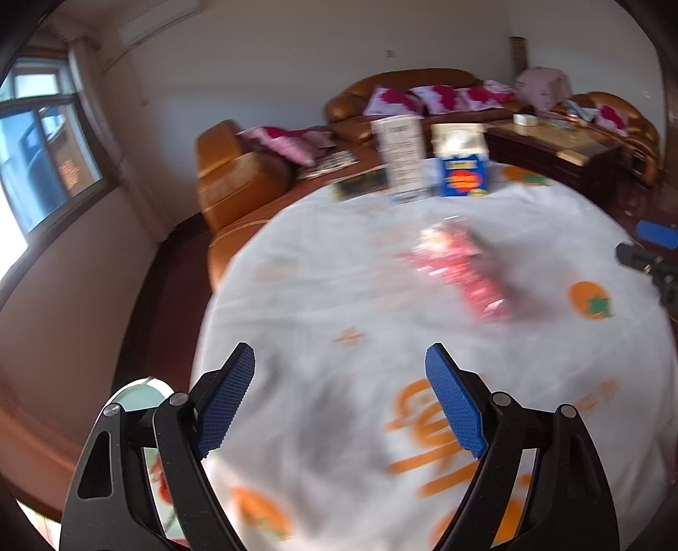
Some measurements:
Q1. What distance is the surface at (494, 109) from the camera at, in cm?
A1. 188.9 cm

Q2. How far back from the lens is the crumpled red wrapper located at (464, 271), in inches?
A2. 8.7 in

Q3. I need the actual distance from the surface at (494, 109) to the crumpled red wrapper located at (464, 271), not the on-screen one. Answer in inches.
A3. 109.8 in

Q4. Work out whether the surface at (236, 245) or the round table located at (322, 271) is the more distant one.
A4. The surface at (236, 245)

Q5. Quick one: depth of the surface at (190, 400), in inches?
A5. 2.7 in

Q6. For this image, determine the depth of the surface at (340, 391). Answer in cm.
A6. 19.3 cm

